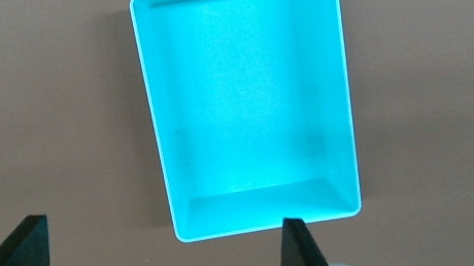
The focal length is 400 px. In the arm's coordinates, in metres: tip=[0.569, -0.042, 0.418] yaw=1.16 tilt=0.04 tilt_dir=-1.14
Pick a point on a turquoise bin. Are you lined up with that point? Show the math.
Turquoise bin: at (346, 91)
Going straight down, the gripper lands at: (191, 82)
Offset right in the picture ~ 0.183 m
Offset up in the picture ~ 0.003 m
Picture right, in the arm's axes = (cos(yaw), sin(yaw)) = (cos(1.16), sin(1.16)) = (0.399, 0.917)
Picture up, in the arm's axes = (-sin(yaw), cos(yaw)) = (-0.917, 0.399)
Move = offset right * picture right + offset up * picture up = 0.183 * (0.399, 0.917) + 0.003 * (-0.917, 0.399) = (0.070, 0.169) m
Goal = tip + move = (0.569, -0.042) + (0.070, 0.169) = (0.639, 0.127) m
Length of the move = sqrt(0.070**2 + 0.169**2) = 0.183 m
Lined up (within 0.02 m)? 0.183 >= 0.02, so no
